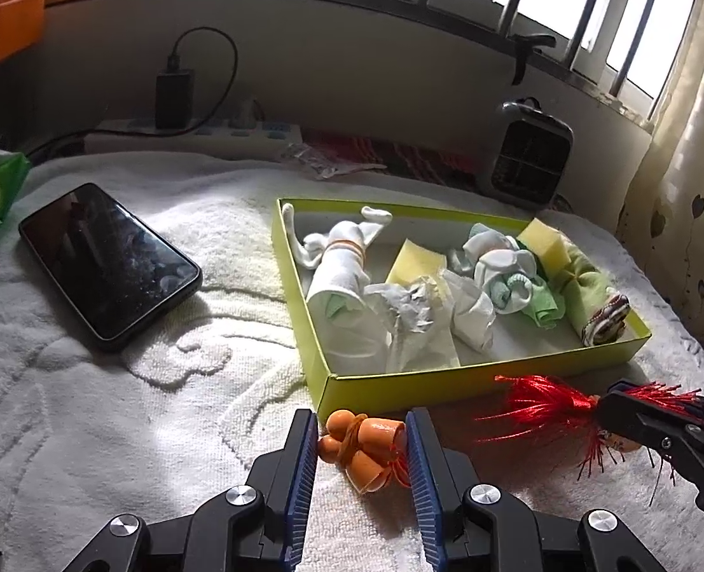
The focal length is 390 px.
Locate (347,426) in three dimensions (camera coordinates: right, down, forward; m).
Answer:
(-0.002, 0.045, 0.122)

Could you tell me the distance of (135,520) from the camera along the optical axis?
63 millimetres

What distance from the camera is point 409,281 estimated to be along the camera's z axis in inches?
8.73

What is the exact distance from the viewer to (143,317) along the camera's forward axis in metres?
0.19

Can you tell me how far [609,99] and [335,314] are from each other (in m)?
0.71

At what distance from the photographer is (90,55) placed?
37.5 cm

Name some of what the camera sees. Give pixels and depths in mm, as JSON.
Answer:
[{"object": "tassel", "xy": [545, 405], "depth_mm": 156}, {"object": "black phone", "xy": [109, 265], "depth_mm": 206}]

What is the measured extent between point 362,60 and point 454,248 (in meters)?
0.33

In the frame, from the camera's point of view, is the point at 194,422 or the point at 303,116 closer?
the point at 194,422

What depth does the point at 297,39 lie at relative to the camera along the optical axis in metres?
0.44

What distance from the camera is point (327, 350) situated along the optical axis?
7.95 inches

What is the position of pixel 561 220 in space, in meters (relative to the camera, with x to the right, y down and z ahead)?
(0.284, -0.095, 0.478)

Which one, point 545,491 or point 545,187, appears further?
point 545,187

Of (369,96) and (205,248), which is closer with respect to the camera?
(205,248)

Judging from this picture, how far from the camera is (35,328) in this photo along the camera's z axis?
0.564ft

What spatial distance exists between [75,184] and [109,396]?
226 mm

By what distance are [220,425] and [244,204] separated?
188 mm

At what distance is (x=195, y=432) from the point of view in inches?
6.28
